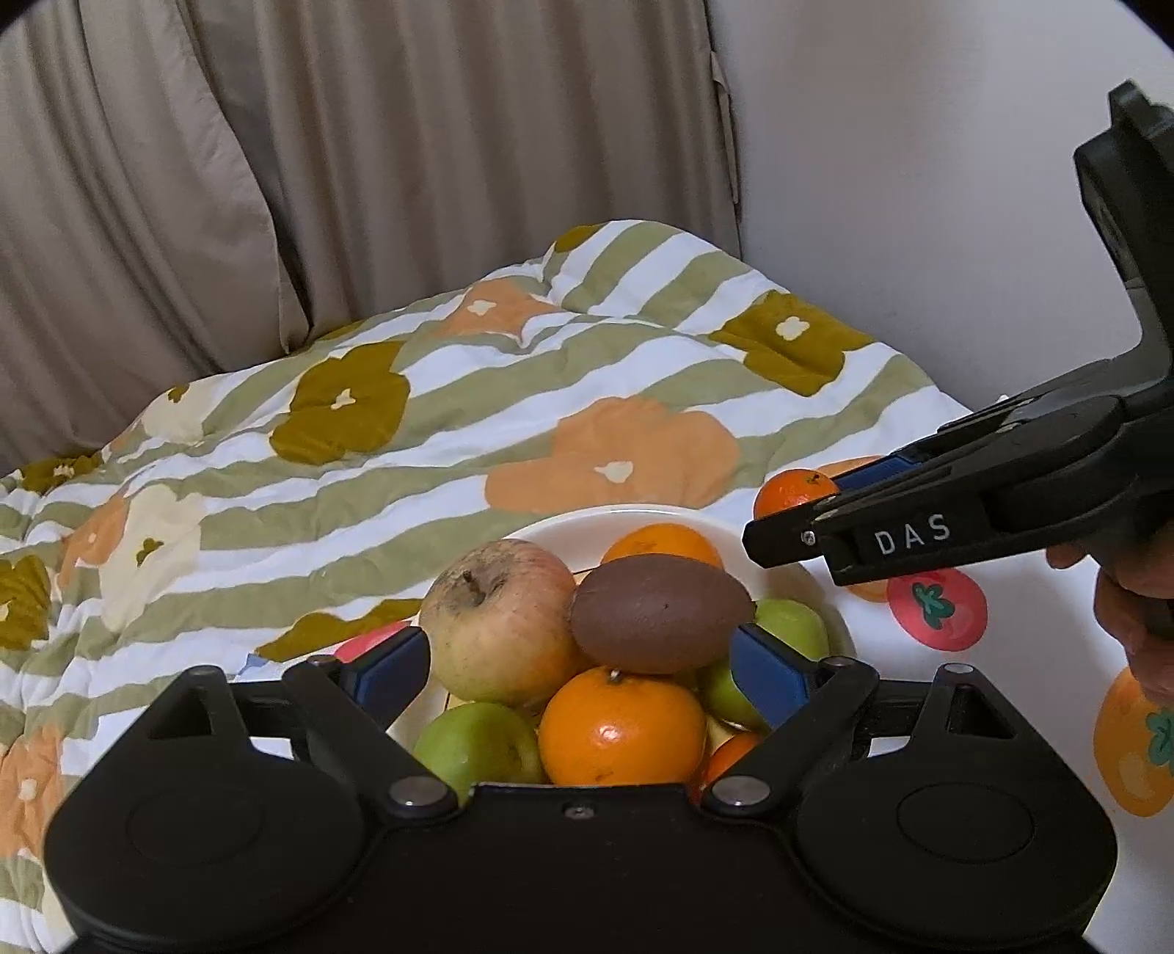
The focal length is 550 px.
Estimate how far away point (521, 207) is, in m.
1.093
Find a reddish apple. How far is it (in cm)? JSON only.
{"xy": [500, 621], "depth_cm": 20.4}
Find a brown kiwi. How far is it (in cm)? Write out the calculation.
Location: (661, 613)
Edge pixels: (570, 610), (751, 621)
Size in pixels = √((751 − 570)² + (621 − 610)²) = 181 px
Actual size ≈ 6.4 cm
Distance = focal length × actual size ÷ size in pixels = 550 × 6.4 ÷ 181 = 19.4 cm
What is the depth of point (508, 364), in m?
0.734
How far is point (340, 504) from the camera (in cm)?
66.3
